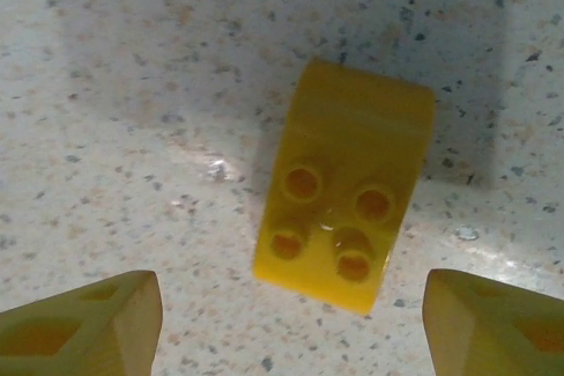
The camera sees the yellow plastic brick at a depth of 0.102 meters.
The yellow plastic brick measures 0.031 meters across.
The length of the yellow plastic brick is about 0.056 meters.
